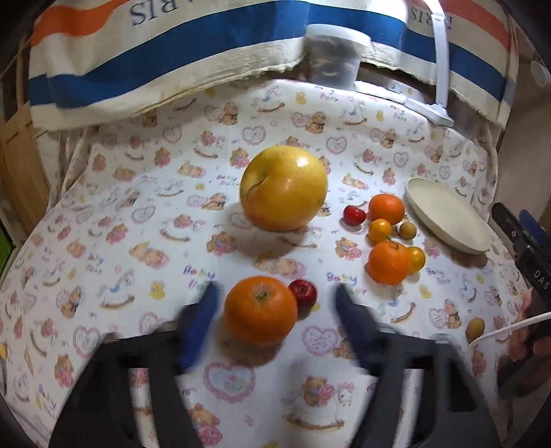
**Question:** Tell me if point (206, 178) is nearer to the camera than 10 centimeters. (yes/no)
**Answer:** no

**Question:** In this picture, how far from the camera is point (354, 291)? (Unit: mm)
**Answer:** I'd estimate 178 millimeters.

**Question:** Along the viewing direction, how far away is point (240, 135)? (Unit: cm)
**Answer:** That's 29.7 centimeters.

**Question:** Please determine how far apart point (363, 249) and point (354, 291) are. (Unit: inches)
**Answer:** I get 2.4 inches.

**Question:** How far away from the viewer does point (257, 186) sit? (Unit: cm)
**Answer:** I'd estimate 18.5 centimeters.

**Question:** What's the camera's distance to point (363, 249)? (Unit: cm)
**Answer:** It's about 21.9 centimeters away.

